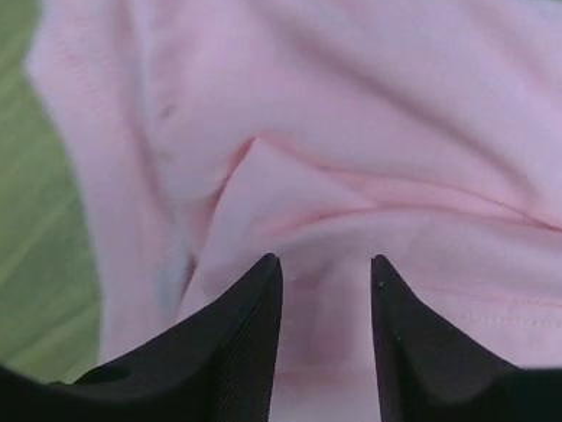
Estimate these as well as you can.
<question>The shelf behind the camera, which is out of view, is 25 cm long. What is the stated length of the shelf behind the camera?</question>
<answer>25 cm</answer>
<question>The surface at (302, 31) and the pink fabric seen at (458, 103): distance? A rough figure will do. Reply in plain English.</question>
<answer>2 inches</answer>
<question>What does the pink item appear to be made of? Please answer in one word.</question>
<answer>Fabric</answer>
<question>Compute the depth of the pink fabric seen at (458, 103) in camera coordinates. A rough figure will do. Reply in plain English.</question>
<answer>About 6 inches.</answer>
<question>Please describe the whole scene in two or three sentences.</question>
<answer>A soft pink cloth with several folds and creases fills most of the view. A green surface is visible along the left side. Two dark gripper fingers extend upward from the bottom edge of the image.</answer>
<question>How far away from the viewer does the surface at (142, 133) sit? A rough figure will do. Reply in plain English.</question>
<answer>I'd say 7 inches.</answer>
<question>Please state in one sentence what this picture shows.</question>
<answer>The picture shows a close view of a folded, rumpled pink cloth on a green surface, with two dark gripper fingers in front of it.</answer>
